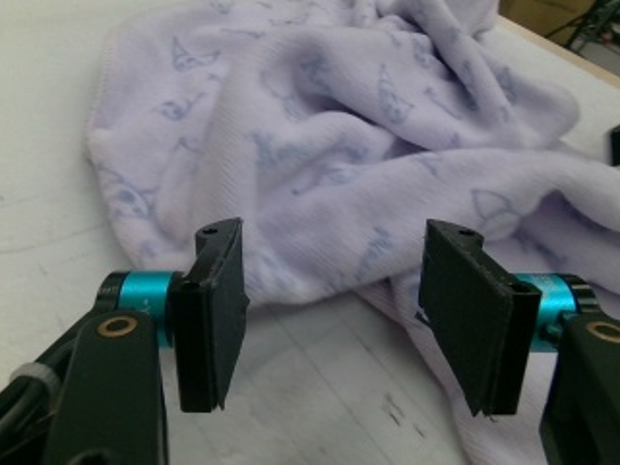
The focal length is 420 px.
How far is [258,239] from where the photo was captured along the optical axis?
0.115m

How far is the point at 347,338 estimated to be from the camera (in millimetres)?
146

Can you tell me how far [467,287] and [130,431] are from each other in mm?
60

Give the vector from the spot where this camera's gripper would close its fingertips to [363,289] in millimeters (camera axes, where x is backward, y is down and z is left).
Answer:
(-43, 14, -15)

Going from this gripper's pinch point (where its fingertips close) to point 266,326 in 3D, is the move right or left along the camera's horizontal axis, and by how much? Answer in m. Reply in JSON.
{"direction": "left", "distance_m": 0.020}

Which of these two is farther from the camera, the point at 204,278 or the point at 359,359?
the point at 359,359

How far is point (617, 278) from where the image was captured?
152 mm

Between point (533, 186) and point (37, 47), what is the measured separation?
25.0 centimetres

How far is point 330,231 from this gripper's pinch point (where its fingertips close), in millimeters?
8

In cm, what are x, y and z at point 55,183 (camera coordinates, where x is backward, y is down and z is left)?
(-16.1, -2.0, 10.1)

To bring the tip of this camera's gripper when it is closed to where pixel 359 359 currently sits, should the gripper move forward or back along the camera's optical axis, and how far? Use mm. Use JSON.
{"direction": "forward", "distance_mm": 27}

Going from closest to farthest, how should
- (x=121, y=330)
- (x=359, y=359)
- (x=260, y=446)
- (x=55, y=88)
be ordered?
(x=121, y=330) → (x=260, y=446) → (x=359, y=359) → (x=55, y=88)

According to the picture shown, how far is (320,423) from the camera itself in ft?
0.407

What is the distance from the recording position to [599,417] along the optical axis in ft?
0.185

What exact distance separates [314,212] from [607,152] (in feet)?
0.779

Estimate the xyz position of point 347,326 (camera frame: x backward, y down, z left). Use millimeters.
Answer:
(-149, 33, -13)

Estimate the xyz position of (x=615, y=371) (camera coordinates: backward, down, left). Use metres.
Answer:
(-0.060, 0.019, -0.043)

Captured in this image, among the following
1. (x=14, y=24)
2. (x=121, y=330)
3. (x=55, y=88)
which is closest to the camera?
(x=121, y=330)

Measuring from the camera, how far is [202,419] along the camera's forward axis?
4.60 inches

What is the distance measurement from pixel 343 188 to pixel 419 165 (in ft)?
0.077

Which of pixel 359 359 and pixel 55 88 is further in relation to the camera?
pixel 55 88

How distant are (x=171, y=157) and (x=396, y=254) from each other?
8.8cm

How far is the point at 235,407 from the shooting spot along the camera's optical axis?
0.397 ft

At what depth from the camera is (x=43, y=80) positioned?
204mm

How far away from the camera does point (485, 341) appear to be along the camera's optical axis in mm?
72

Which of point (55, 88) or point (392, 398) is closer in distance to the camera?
point (392, 398)
